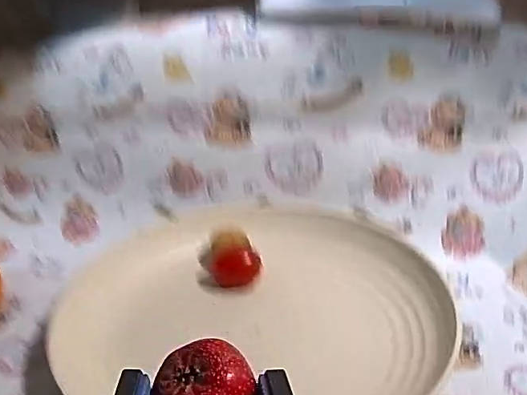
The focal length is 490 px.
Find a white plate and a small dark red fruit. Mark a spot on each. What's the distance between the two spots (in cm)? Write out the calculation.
White plate: pixel (347, 308), depth: about 24.6 cm
Small dark red fruit: pixel (232, 268), depth: about 26.8 cm
Gap in the image plane: about 6.2 cm
Depth gap = 26.8 - 24.6 = 2.2 cm
Straight-line distance = sqrt(gap in the image plane^2 + depth gap^2) = sqrt(6.2^2 + 2.2^2) = 6.6 cm
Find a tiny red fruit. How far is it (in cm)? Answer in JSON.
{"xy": [204, 383], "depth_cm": 11.6}
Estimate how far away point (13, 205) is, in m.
0.36
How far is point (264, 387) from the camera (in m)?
0.11
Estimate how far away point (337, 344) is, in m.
0.23
